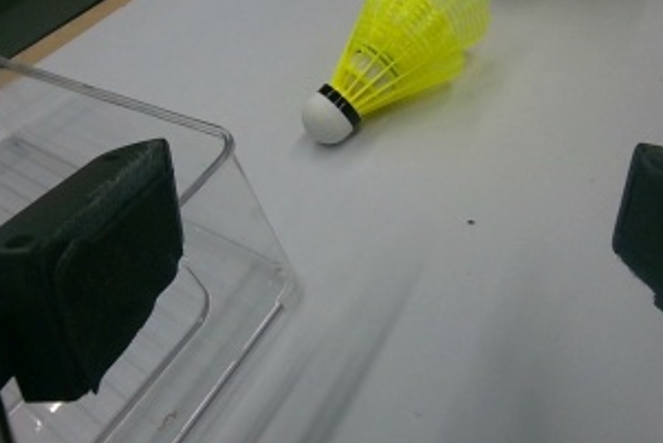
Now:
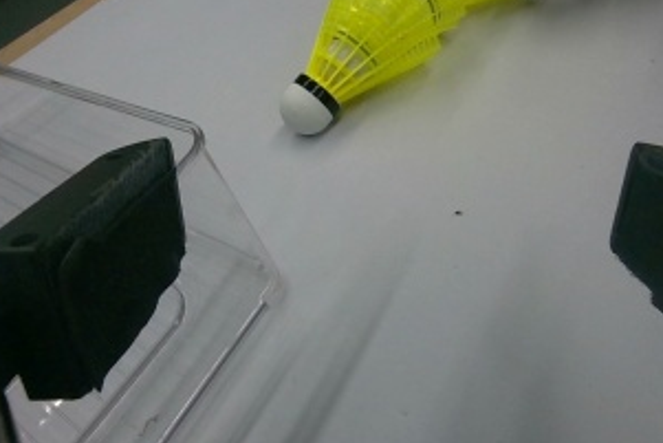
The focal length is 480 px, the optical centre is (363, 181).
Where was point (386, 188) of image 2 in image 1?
[400, 197]
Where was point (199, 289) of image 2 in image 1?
[217, 291]
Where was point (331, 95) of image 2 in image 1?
[352, 106]
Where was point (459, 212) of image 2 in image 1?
[471, 221]
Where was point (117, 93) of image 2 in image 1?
[136, 98]
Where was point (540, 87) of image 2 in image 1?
[552, 102]
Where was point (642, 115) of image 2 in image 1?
[651, 132]
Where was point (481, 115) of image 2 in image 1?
[493, 128]
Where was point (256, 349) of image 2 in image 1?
[272, 350]
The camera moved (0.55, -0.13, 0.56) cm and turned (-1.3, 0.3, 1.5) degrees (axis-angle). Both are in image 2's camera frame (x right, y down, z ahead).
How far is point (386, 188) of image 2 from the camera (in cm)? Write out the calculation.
In image 1: (400, 197)
Lens distortion: small
With the camera's turn undone = (400, 197) rotated by (1.3, -0.3, -1.5) degrees = (398, 185)
Parallax in x = 398 - 386 = 12 px
Pixels from centre = 398 - 363 = 35 px
Depth = (focal length * move right - pixels from centre * move ahead) / parallax = (480 * 0.55 - 35 * 0.56) / 12 = (264 - 19.6) / 12 = 244.4 / 12 = 20.4 cm
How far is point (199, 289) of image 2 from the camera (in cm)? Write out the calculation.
In image 1: (217, 291)
Lens distortion: small
With the camera's turn undone = (217, 291) rotated by (1.3, -0.3, -1.5) degrees = (218, 284)
Parallax in x = 218 - 199 = 19 px
Pixels from centre = 218 - 363 = -145 px
Depth = (focal length * move right - pixels from centre * move ahead) / parallax = (480 * 0.55 - (-145) * 0.56) / 19 = (264 - (-81.2)) / 19 = 345.2 / 19 = 18.2 cm
